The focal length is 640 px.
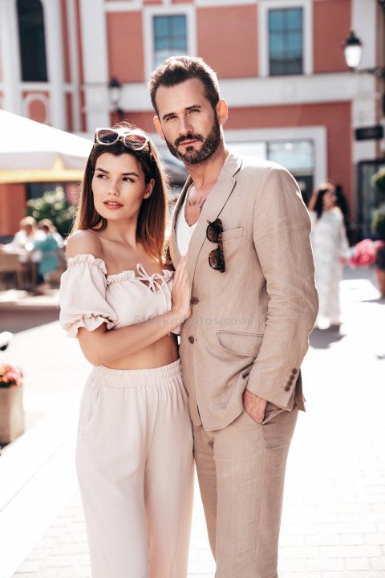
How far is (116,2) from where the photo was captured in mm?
20156

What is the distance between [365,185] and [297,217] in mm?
19039

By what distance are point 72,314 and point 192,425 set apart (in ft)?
2.22

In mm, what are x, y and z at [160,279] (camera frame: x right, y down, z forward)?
(-133, -38, 2596)

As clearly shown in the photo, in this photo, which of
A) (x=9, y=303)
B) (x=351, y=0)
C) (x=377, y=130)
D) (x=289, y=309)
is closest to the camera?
(x=289, y=309)

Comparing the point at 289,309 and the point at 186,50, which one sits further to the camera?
the point at 186,50

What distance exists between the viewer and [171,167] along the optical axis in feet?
52.6

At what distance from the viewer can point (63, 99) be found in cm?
2095

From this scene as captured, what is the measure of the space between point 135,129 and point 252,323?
3.11 feet

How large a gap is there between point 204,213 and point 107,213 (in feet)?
1.31

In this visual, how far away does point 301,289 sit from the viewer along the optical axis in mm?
2328

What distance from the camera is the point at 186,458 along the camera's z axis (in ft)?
8.29

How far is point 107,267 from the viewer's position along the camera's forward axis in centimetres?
246

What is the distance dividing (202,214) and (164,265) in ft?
1.21

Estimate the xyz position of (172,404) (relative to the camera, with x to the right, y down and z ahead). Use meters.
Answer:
(-0.08, 0.44, 2.46)

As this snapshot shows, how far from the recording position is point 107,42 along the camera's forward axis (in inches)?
805

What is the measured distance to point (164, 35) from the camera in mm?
20328

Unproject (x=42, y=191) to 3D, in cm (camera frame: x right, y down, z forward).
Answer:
(-512, -334, 2178)

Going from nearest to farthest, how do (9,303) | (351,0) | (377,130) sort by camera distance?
(9,303) → (377,130) → (351,0)

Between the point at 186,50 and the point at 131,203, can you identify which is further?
the point at 186,50

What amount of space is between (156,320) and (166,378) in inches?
9.2

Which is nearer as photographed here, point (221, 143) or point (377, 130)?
point (221, 143)

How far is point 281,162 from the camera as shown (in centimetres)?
2070
